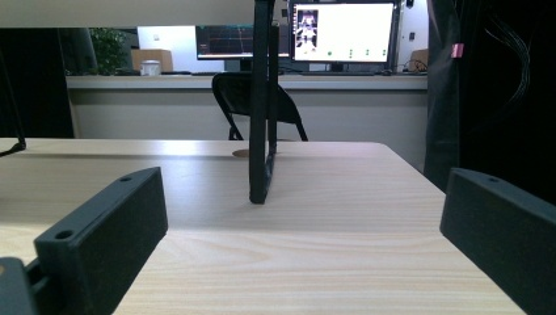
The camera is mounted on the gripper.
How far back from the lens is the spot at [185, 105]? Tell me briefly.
The camera is separated from the spot at [185, 105] by 161.7 centimetres.
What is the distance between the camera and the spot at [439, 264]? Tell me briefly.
The z-distance from the camera to the spot at [439, 264] is 22.1 centimetres.
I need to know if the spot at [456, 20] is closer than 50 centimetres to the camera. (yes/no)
no
